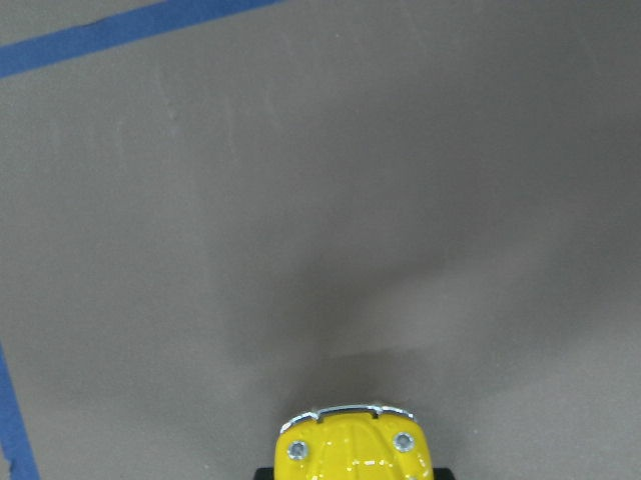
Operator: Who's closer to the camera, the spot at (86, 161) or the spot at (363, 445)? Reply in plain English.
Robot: The spot at (363, 445), by the look of it.
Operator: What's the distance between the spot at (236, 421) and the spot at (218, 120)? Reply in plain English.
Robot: My estimate is 106mm.
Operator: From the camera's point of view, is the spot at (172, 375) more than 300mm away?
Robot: no
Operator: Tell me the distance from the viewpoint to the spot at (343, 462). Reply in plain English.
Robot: It's roughly 133mm from the lens.
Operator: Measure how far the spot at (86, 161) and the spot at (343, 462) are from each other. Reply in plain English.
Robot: Straight line: 129mm.
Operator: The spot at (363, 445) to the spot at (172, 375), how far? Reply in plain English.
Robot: I get 71mm.
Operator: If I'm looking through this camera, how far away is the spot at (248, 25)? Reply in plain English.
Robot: It's about 160mm away.
